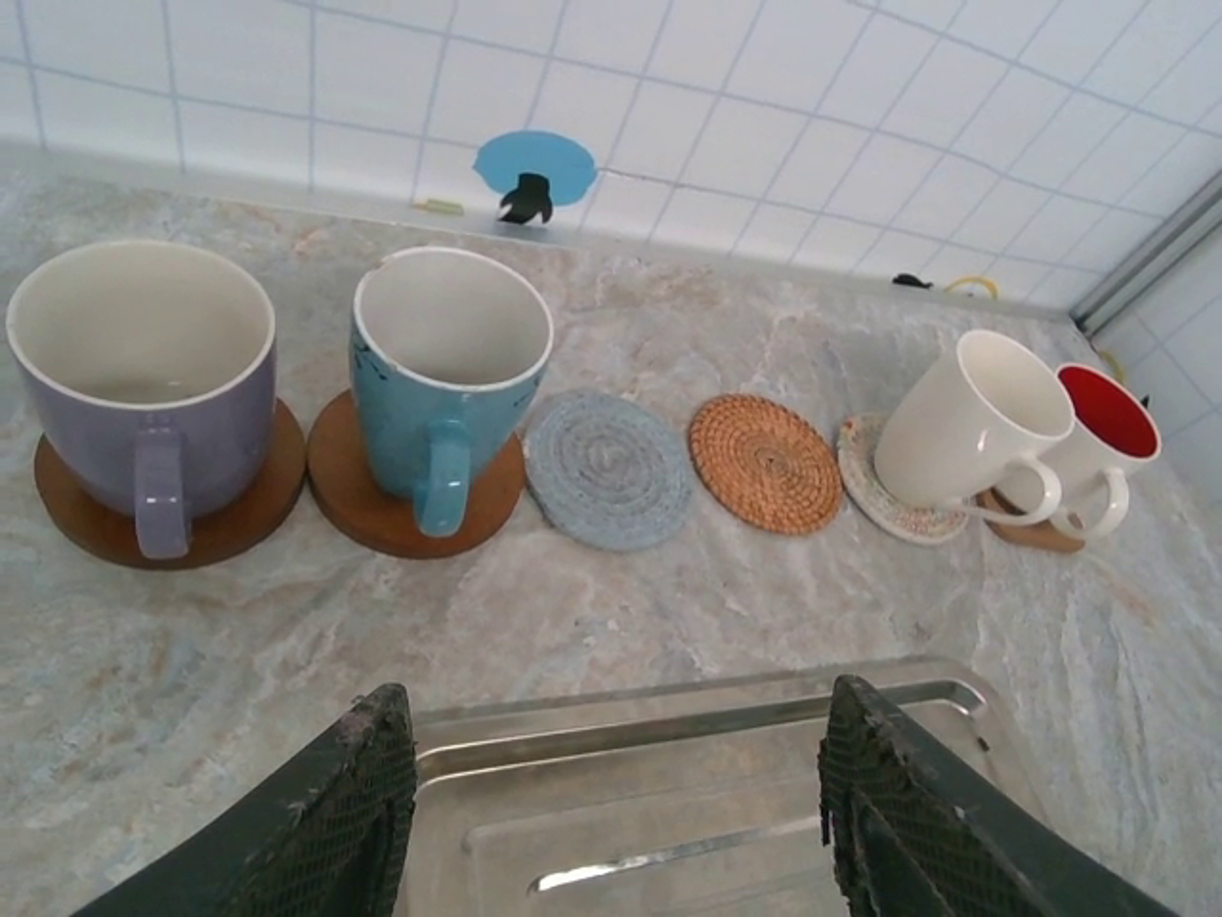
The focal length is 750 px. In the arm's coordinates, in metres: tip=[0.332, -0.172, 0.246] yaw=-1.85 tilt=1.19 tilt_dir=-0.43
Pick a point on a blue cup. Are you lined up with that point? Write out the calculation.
Blue cup: at (451, 329)
Going straight down, the gripper lands: below the picture
Error right in the picture: about -0.024 m
Error up in the picture: about 0.232 m
Picture right, in the arm's axes = (cos(yaw), sin(yaw)) = (cos(-1.85), sin(-1.85)) = (-0.276, -0.961)
Picture up, in the arm's axes = (-sin(yaw), cos(yaw)) = (0.961, -0.276)
Move = error right * picture right + error up * picture up = -0.024 * (-0.276, -0.961) + 0.232 * (0.961, -0.276) = (0.230, -0.041) m
Goal = tip + move = (0.332, -0.172) + (0.230, -0.041) = (0.562, -0.213) m
Distance to move = sqrt(0.230^2 + (-0.041)^2) = 0.234 m
Lined up (within 0.02 m)? 0.234 >= 0.02, so no
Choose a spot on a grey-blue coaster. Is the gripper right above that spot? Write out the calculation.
Grey-blue coaster: at (608, 469)
Going straight down, the gripper lands: below the picture
Error right in the picture: about 0.080 m
Error up in the picture: about 0.233 m
Picture right, in the arm's axes = (cos(yaw), sin(yaw)) = (cos(-1.85), sin(-1.85)) = (-0.276, -0.961)
Picture up, in the arm's axes = (-sin(yaw), cos(yaw)) = (0.961, -0.276)
Move = error right * picture right + error up * picture up = 0.080 * (-0.276, -0.961) + 0.233 * (0.961, -0.276) = (0.202, -0.141) m
Goal = tip + move = (0.332, -0.172) + (0.202, -0.141) = (0.534, -0.313) m
Distance to move = sqrt(0.202^2 + (-0.141)^2) = 0.246 m
Lined up (within 0.02 m)? 0.246 >= 0.02, so no
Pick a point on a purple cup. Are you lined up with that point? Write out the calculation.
Purple cup: at (142, 342)
Going straight down, the gripper lands: below the picture
Error right in the picture: about -0.151 m
Error up in the picture: about 0.211 m
Picture right, in the arm's axes = (cos(yaw), sin(yaw)) = (cos(-1.85), sin(-1.85)) = (-0.276, -0.961)
Picture up, in the arm's axes = (-sin(yaw), cos(yaw)) = (0.961, -0.276)
Move = error right * picture right + error up * picture up = -0.151 * (-0.276, -0.961) + 0.211 * (0.961, -0.276) = (0.244, 0.087) m
Goal = tip + move = (0.332, -0.172) + (0.244, 0.087) = (0.576, -0.085) m
Distance to move = sqrt(0.244^2 + 0.087^2) = 0.259 m
Lined up (within 0.02 m)? 0.259 >= 0.02, so no
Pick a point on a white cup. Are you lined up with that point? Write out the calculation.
White cup: at (986, 409)
Going straight down, the gripper lands: below the picture
Error right in the picture: about 0.265 m
Error up in the picture: about 0.248 m
Picture right, in the arm's axes = (cos(yaw), sin(yaw)) = (cos(-1.85), sin(-1.85)) = (-0.276, -0.961)
Picture up, in the arm's axes = (-sin(yaw), cos(yaw)) = (0.961, -0.276)
Move = error right * picture right + error up * picture up = 0.265 * (-0.276, -0.961) + 0.248 * (0.961, -0.276) = (0.165, -0.323) m
Goal = tip + move = (0.332, -0.172) + (0.165, -0.323) = (0.497, -0.495) m
Distance to move = sqrt(0.165^2 + (-0.323)^2) = 0.363 m
Lined up (within 0.02 m)? 0.363 >= 0.02, so no
